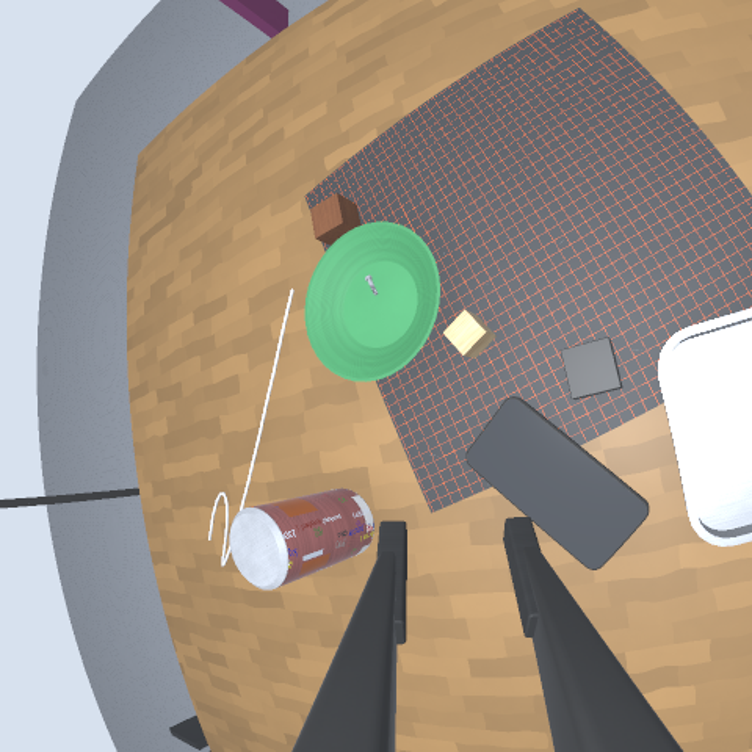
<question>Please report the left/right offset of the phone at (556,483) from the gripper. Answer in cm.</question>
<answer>Right: 9.0 cm</answer>
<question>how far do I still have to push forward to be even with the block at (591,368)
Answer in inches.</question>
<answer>7.2 in</answer>
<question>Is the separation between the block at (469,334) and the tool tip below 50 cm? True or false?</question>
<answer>True</answer>
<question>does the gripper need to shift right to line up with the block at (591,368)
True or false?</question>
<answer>True</answer>
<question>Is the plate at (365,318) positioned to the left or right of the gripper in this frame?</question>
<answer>Left</answer>
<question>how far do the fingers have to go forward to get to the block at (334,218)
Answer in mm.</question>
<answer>332 mm</answer>
